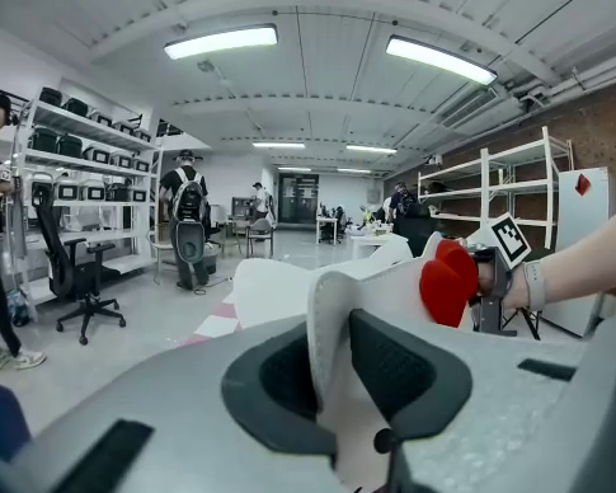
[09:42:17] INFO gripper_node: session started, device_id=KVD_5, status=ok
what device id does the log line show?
the device id in the log is KVD_5.

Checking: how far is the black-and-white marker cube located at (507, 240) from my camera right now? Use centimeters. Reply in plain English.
The black-and-white marker cube located at (507, 240) sits 17 centimeters from the camera.

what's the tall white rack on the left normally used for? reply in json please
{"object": "white rack", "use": "storing things on its shelves"}

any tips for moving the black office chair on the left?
hold it by the backrest and roll it slowly on its wheels so it doesn't bump the shelves.

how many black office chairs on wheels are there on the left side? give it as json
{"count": 1}

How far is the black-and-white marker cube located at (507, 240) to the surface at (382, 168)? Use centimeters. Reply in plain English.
In the real scene, the black-and-white marker cube located at (507, 240) and the surface at (382, 168) are separated by 492 centimeters, point to point.

